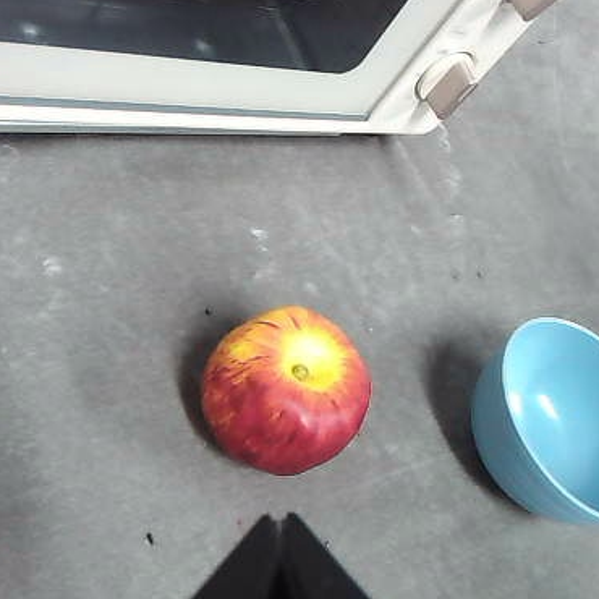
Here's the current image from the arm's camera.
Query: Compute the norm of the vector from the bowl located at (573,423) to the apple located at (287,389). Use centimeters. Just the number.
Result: 23.9
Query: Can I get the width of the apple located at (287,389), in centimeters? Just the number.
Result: 7.6
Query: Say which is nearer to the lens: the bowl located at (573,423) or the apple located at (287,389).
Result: apple
